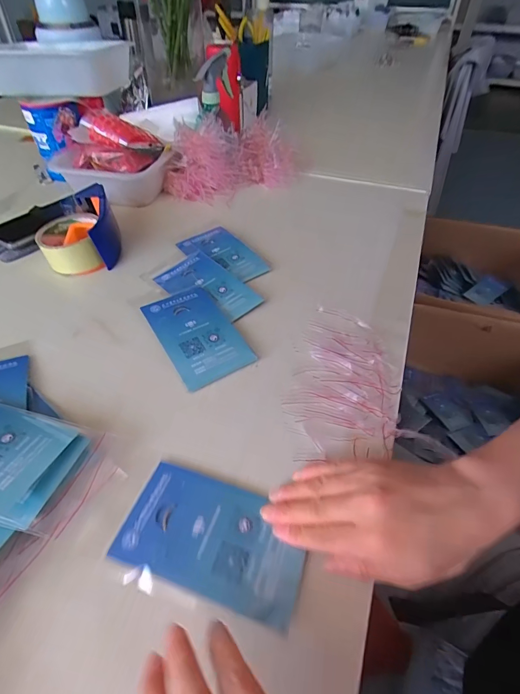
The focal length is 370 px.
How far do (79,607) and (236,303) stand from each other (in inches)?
12.58

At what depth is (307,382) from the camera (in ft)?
1.250

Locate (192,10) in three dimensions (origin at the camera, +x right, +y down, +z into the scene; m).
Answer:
(-0.123, -0.616, 0.682)

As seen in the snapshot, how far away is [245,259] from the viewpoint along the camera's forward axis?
0.517 meters

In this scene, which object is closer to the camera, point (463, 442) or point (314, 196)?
point (314, 196)

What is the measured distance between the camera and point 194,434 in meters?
0.337

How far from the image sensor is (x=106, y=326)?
16.91 inches

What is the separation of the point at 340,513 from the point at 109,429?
0.211 m

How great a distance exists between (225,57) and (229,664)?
772mm

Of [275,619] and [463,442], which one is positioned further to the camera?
[463,442]

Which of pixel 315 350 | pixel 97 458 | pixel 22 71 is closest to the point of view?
pixel 97 458

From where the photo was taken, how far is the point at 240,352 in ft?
1.321

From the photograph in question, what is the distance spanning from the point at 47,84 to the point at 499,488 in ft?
2.814

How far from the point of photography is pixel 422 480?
25.5 centimetres

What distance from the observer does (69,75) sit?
2.070 feet

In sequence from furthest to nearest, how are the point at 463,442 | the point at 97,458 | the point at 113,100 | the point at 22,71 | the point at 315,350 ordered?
the point at 463,442 → the point at 113,100 → the point at 22,71 → the point at 315,350 → the point at 97,458

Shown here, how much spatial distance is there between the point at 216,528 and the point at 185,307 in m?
0.250

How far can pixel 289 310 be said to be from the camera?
447 mm

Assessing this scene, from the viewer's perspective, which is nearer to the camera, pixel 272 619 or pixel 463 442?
pixel 272 619

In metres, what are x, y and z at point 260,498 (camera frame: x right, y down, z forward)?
(0.001, 0.121, 0.298)

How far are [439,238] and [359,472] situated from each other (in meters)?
1.423

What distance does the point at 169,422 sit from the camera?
13.63 inches

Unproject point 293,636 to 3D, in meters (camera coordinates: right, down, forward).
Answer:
(0.021, 0.185, 0.237)
